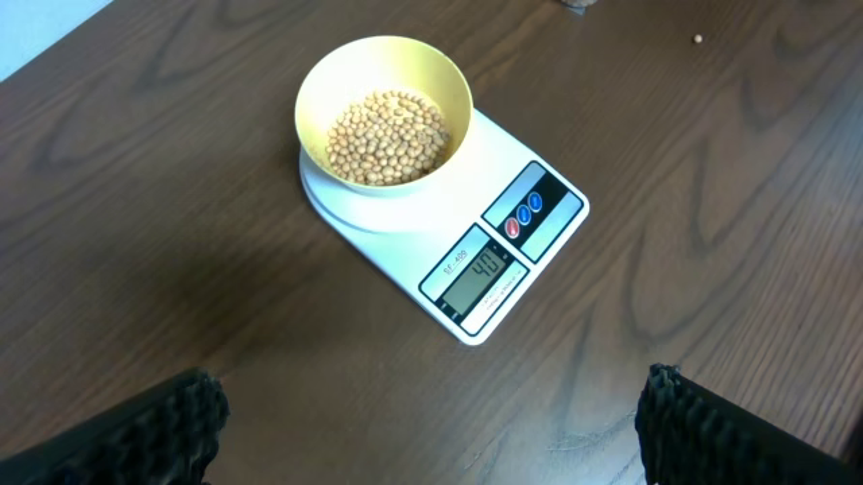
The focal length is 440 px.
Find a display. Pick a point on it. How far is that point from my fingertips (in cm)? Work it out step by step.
Where the fingertips would meet: pixel (430, 397), depth ≈ 9.5 cm
Display: pixel (478, 276), depth ≈ 32.4 cm
Ahead = object depth − fingertip depth = 32.4 − 9.5 = 22.9 cm
Right of the fingertips ≈ 3.3 cm
Down from the fingertips ≈ -0.9 cm
Total distance = √(ahead² + right² + down²) = √(22.9² + 3.3² + (-0.9)²) = 23.2 cm
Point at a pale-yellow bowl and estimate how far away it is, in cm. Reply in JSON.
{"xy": [379, 62], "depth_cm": 32.5}
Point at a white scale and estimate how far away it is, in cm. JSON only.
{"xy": [463, 240], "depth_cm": 32.9}
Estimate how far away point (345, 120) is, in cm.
33.1
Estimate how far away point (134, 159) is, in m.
0.37
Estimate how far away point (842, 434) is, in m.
0.31
